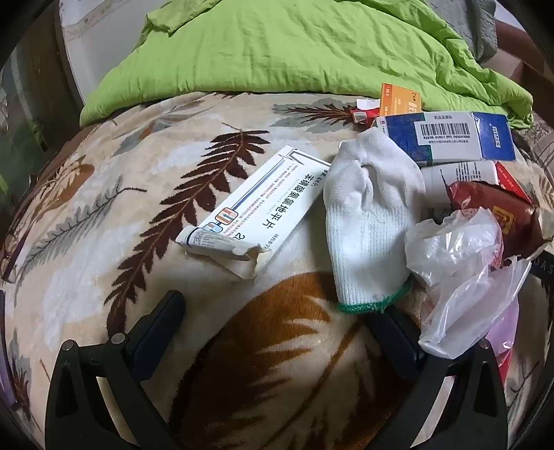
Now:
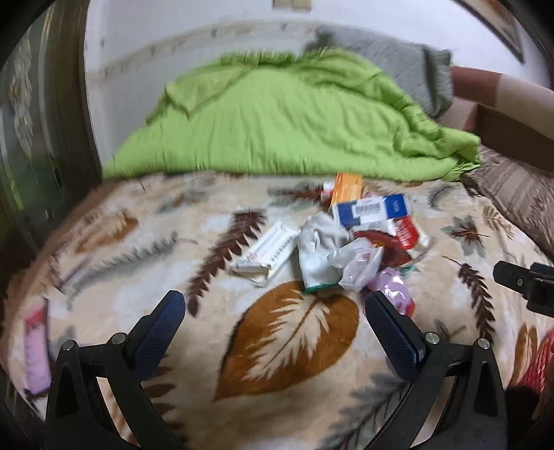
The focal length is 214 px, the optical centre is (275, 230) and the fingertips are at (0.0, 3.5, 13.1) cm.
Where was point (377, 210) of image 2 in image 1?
[463, 139]
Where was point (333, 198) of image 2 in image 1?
[382, 112]
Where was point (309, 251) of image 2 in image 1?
[349, 213]
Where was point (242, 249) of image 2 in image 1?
[217, 198]
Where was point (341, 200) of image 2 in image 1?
[395, 114]
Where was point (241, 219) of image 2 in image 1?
[224, 146]
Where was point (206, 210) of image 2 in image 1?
[172, 137]
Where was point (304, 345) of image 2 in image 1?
[320, 431]
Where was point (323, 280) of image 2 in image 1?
[378, 284]
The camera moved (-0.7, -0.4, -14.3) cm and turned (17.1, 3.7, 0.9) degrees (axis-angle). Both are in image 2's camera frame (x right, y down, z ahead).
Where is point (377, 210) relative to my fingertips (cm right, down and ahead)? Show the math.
Same point in image 1: (463, 139)
Lens distortion: too large to triangulate
Depth by eye ≈ 27.2 cm
Right of the camera ≈ 14.1 cm
Down from the camera ≈ -2.7 cm
From the fingertips = (right, down, depth) − fingertips = (14.1, -2.7, 27.2) − (0.0, 3.5, 13.1) = (14.1, -6.2, 14.1) cm
Would the fingertips close on that exact spot? no
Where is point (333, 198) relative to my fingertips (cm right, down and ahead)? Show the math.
Same point in image 1: (382, 112)
Lens distortion: too large to triangulate
Depth by eye ≈ 33.9 cm
Right of the camera ≈ 9.6 cm
Down from the camera ≈ -5.4 cm
From the fingertips = (right, down, depth) − fingertips = (9.6, -5.4, 33.9) − (0.0, 3.5, 13.1) = (9.6, -8.9, 20.8) cm
Would the fingertips close on that exact spot? no
